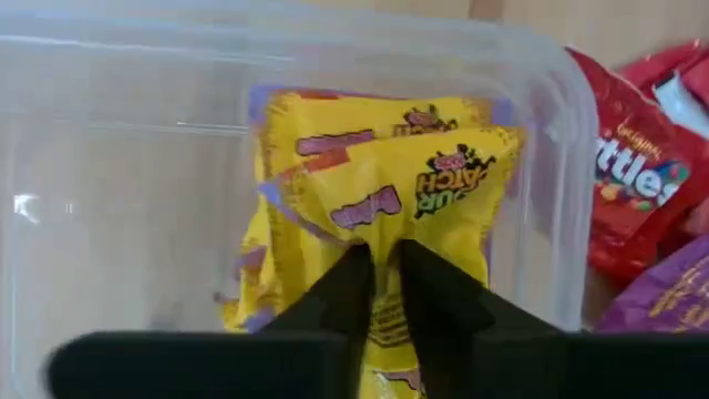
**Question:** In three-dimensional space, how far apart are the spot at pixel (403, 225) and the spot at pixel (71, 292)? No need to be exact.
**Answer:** approximately 16 cm

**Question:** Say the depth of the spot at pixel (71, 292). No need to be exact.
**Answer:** approximately 16 cm

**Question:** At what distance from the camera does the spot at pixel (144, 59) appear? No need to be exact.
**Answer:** approximately 16 cm

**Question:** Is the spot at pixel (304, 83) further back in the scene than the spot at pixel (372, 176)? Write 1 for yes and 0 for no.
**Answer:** 1

